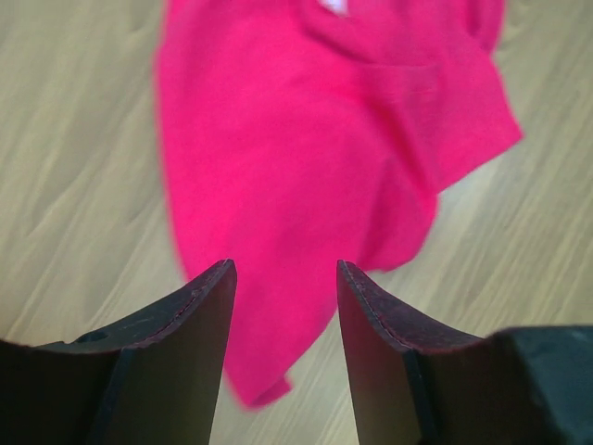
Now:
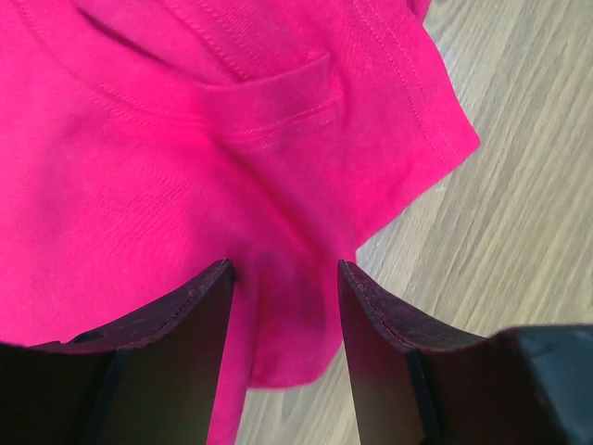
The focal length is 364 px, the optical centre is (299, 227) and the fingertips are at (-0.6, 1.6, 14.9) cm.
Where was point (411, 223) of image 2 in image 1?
[473, 187]
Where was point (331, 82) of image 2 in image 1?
[434, 79]
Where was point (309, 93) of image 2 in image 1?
[422, 81]
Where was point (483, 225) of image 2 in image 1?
[523, 196]
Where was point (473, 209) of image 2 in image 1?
[516, 183]
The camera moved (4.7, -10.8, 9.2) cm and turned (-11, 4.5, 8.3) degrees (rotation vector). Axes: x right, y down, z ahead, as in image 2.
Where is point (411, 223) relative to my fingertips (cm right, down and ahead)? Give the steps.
Same point in image 1: (473, 187)
Lens distortion: small
Corrected for the turn = (473, 187) rotated by (11, -4.5, -8.3) degrees = (434, 93)
Parallax in y = 93 - 223 = -130 px
Pixels from centre = 93 - 227 = -134 px
Depth = (focal length * move down - pixels from centre * move ahead) / parallax = (364 * (-10.8) - (-134) * 9.2) / (-130) = (-3931.2 - (-1232.8)) / (-130) = -2698.4 / (-130) = 20.8 cm
Right of the camera = (x - centre x) * depth / focal length = (411 - 299) * 20.8 / 364 = 6.4 cm
Down from the camera = (y - centre y) * depth / focal length = (223 - 227) * 20.8 / 364 = -0.2 cm
From the fingertips = (right, down, depth) - fingertips = (6.4, -0.2, 20.8) - (-0.6, 1.6, 14.9) = (7.0, -1.8, 5.9) cm
Between the fingers? no
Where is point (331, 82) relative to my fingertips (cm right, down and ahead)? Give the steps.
Same point in image 1: (434, 79)
Lens distortion: small
Corrected for the turn = (434, 79) rotated by (11, -4.5, -8.3) degrees = (385, -24)
Parallax in y = -24 - 82 = -106 px
Pixels from centre = -24 - 227 = -251 px
Depth = (focal length * move down - pixels from centre * move ahead) / parallax = (364 * (-10.8) - (-251) * 9.2) / (-106) = (-3931.2 - (-2309.2)) / (-106) = -1622 / (-106) = 15.3 cm
Right of the camera = (x - centre x) * depth / focal length = (331 - 299) * 15.3 / 364 = 1.3 cm
Down from the camera = (y - centre y) * depth / focal length = (82 - 227) * 15.3 / 364 = -6.1 cm
From the fingertips = (right, down, depth) - fingertips = (1.3, -6.1, 15.3) - (-0.6, 1.6, 14.9) = (1.9, -7.7, 0.4) cm
Between the fingers? no
